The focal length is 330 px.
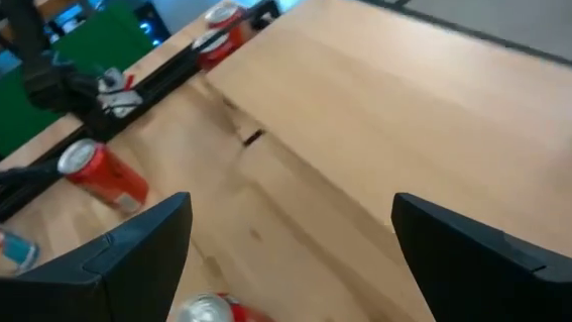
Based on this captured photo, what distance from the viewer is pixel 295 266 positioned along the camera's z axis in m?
0.39

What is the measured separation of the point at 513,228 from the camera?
0.697ft

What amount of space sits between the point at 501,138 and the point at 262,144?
321mm

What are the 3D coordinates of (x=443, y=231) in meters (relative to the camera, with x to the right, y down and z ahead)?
(0.039, 0.018, 0.084)

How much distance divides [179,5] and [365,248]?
296.8 cm

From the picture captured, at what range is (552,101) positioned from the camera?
0.25 metres

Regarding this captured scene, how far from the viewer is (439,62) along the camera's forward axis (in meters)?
0.30

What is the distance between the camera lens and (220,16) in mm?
512

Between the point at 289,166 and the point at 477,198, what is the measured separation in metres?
0.27

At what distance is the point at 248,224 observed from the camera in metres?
0.43

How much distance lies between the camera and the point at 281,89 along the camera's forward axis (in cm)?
34.4

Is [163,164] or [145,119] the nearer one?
[163,164]

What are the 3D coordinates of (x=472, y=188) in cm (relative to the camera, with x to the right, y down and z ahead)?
(12.9, 1.9, 23.3)

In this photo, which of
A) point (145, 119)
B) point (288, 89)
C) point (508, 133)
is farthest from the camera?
point (145, 119)

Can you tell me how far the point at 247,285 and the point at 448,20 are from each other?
185.2 cm

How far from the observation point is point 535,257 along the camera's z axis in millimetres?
68

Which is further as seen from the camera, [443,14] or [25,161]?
[443,14]

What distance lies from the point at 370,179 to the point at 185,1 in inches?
118.91

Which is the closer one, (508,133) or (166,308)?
(166,308)

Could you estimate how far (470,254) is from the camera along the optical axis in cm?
7.5

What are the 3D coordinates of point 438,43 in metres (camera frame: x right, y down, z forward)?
(0.145, -0.112, 0.317)

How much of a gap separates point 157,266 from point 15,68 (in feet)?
5.37

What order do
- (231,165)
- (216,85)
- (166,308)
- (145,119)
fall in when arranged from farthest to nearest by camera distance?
(145,119) → (231,165) → (216,85) → (166,308)
